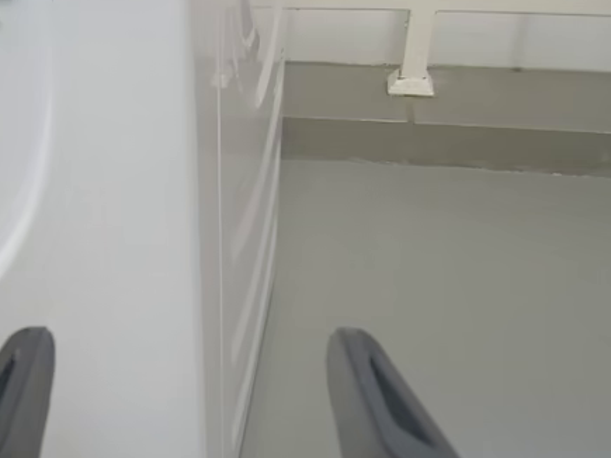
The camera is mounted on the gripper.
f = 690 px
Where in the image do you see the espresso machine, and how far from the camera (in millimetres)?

I can't spot any espresso machine.

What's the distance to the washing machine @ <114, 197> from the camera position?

Roughly 319 millimeters.

